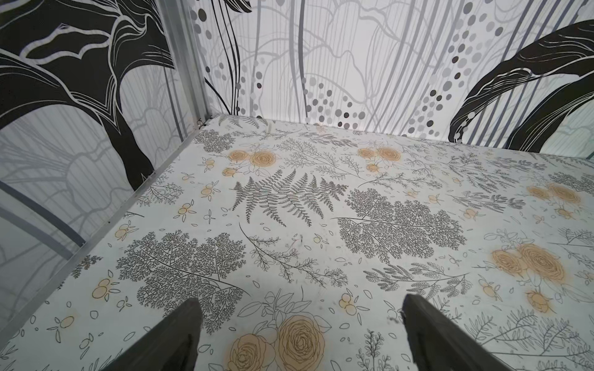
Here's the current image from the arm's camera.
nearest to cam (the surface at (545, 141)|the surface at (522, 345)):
surface at (522, 345)
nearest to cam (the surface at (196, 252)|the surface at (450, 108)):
surface at (196, 252)
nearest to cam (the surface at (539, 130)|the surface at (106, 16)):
surface at (106, 16)
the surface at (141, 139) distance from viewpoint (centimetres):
33.3
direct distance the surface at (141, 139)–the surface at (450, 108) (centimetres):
55.2
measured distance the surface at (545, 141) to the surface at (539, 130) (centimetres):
3.3
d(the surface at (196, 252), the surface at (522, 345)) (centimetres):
31.5
